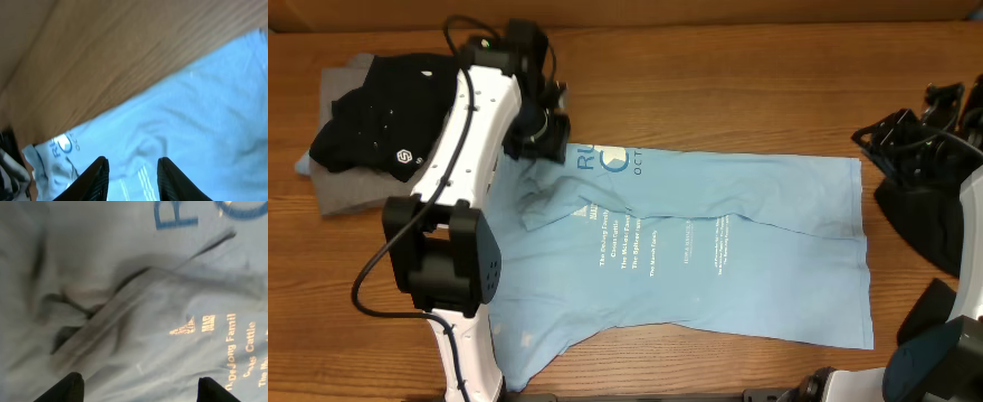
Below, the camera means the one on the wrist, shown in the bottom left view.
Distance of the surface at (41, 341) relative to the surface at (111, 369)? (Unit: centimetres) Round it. 7 cm
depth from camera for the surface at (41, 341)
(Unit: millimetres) 203 mm
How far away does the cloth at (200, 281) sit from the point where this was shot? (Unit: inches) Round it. 8 in
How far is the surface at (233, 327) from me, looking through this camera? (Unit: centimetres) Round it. 22 cm
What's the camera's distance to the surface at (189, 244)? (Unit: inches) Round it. 7 in
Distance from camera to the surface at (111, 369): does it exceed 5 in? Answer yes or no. Yes
